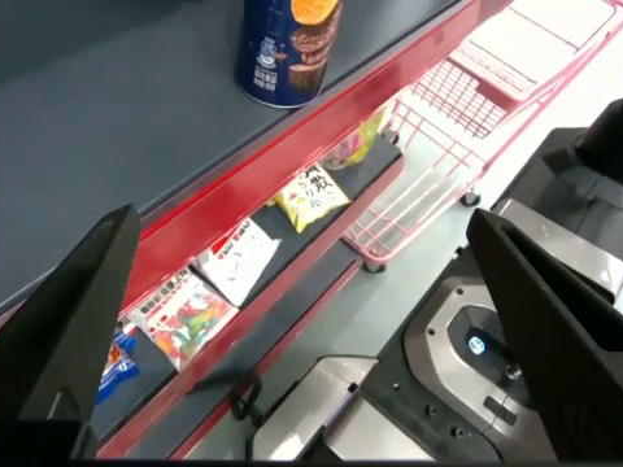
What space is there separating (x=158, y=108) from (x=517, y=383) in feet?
1.24

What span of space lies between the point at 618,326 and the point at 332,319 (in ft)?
4.07

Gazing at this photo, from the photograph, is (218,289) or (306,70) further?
(218,289)

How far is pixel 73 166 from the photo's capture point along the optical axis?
9.46 inches

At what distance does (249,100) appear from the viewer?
0.30 metres

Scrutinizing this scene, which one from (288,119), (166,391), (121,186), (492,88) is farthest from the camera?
(492,88)

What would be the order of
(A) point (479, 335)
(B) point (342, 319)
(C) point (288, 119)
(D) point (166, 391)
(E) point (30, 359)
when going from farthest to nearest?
(B) point (342, 319), (D) point (166, 391), (A) point (479, 335), (C) point (288, 119), (E) point (30, 359)

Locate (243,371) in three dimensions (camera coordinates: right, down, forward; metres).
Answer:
(-0.162, 0.327, 0.989)

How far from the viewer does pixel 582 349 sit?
0.08m

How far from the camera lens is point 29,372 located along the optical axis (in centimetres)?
6.9

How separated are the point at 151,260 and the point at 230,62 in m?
0.17

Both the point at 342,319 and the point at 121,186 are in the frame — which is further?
the point at 342,319

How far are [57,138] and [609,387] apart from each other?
0.921 ft

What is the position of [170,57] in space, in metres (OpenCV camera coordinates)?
(-0.105, -0.130, 0.309)

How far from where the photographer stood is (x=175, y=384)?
1.889 ft

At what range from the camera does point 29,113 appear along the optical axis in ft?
0.83

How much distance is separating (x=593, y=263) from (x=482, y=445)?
237 millimetres

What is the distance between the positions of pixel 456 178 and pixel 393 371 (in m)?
1.40

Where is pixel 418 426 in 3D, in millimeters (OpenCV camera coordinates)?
(89, 162, 363)

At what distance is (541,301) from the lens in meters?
0.10

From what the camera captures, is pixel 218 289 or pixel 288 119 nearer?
pixel 288 119

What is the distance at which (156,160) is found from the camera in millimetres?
257

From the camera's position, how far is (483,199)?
1.74 meters
